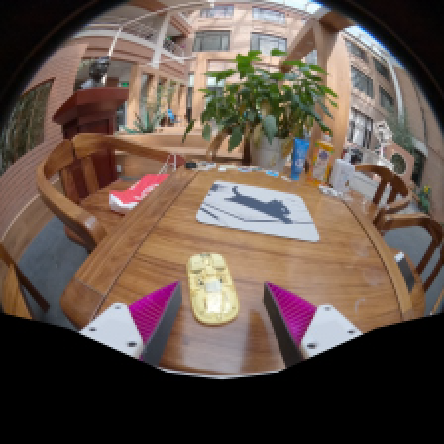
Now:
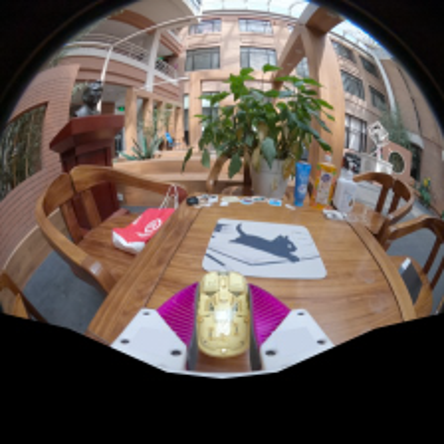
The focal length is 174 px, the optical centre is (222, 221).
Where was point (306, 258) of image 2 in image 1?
[299, 222]
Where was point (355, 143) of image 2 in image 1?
[359, 138]
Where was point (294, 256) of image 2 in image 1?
[288, 219]
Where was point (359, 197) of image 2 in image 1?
[358, 189]
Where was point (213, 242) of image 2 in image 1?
[208, 199]
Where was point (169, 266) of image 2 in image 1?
[163, 217]
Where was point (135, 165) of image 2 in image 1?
[136, 137]
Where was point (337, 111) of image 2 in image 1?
[342, 102]
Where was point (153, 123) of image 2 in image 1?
[157, 99]
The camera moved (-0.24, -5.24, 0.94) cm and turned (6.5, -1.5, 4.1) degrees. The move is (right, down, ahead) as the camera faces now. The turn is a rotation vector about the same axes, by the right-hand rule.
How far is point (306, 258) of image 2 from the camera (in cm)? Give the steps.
Match in image 1: (299, 222)
Lens distortion: too large to triangulate
Depth by eye ≈ 34.8 cm
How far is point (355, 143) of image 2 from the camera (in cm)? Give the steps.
Match in image 1: (359, 138)
Lens distortion: too large to triangulate
Depth by eye ≈ 564.5 cm
